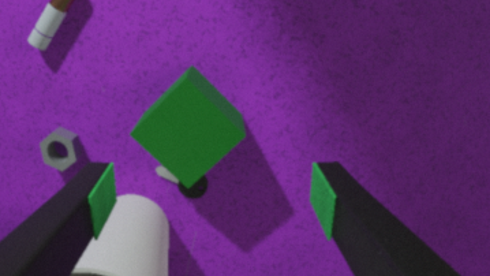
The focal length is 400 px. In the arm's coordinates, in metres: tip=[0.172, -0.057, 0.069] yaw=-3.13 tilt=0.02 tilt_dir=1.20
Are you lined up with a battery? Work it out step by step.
Battery: pixel (55, 12)
Where the gripper would land: (215, 124)
Offset right in the picture ~ -0.104 m
Offset up in the picture ~ 0.064 m
Picture right, in the arm's axes = (cos(yaw), sin(yaw)) = (cos(-3.13), sin(-3.13)) = (-1.000, -0.012)
Picture up, in the arm's axes = (-sin(yaw), cos(yaw)) = (0.012, -1.000)
Move = offset right * picture right + offset up * picture up = -0.104 * (-1.000, -0.012) + 0.064 * (0.012, -1.000) = (0.105, -0.063) m
New position = tip + move = (0.172, -0.057) + (0.105, -0.063) = (0.277, -0.120) m
Length of the move = sqrt(0.105**2 + (-0.063)**2) = 0.122 m
Lined up (within 0.02 m)? 0.122 >= 0.02, so no
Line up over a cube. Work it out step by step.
Cube: pixel (190, 127)
Where the gripper would land: (215, 124)
Offset right in the picture ~ -0.014 m
Offset up in the picture ~ -0.002 m
Picture right, in the arm's axes = (cos(yaw), sin(yaw)) = (cos(-3.13), sin(-3.13)) = (-1.000, -0.012)
Picture up, in the arm's axes = (-sin(yaw), cos(yaw)) = (0.012, -1.000)
Move = offset right * picture right + offset up * picture up = -0.014 * (-1.000, -0.012) + (-0.002) * (0.012, -1.000) = (0.014, 0.002) m
New position = tip + move = (0.172, -0.057) + (0.014, 0.002) = (0.186, -0.055) m
Length of the move = sqrt(0.014**2 + 0.002**2) = 0.014 m
Lined up already (within 0.02 m)? 0.014 < 0.02, so yes
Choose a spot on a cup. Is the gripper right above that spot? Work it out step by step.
Cup: pixel (124, 260)
Where the gripper would land: (215, 124)
Offset right in the picture ~ -0.048 m
Offset up in the picture ~ -0.062 m
Picture right, in the arm's axes = (cos(yaw), sin(yaw)) = (cos(-3.13), sin(-3.13)) = (-1.000, -0.012)
Picture up, in the arm's axes = (-sin(yaw), cos(yaw)) = (0.012, -1.000)
Move = offset right * picture right + offset up * picture up = -0.048 * (-1.000, -0.012) + (-0.062) * (0.012, -1.000) = (0.047, 0.063) m
New position = tip + move = (0.172, -0.057) + (0.047, 0.063) = (0.219, 0.006) m
Length of the move = sqrt(0.047**2 + 0.063**2) = 0.079 m
Lined up (within 0.02 m)? 0.079 >= 0.02, so no
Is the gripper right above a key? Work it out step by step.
Key: pixel (186, 193)
Where the gripper would land: (215, 124)
Offset right in the picture ~ -0.022 m
Offset up in the picture ~ -0.065 m
Picture right, in the arm's axes = (cos(yaw), sin(yaw)) = (cos(-3.13), sin(-3.13)) = (-1.000, -0.012)
Picture up, in the arm's axes = (-sin(yaw), cos(yaw)) = (0.012, -1.000)
Move = offset right * picture right + offset up * picture up = -0.022 * (-1.000, -0.012) + (-0.065) * (0.012, -1.000) = (0.021, 0.065) m
New position = tip + move = (0.172, -0.057) + (0.021, 0.065) = (0.193, 0.008) m
Length of the move = sqrt(0.021**2 + 0.065**2) = 0.068 m
Lined up (within 0.02 m)? 0.068 >= 0.02, so no
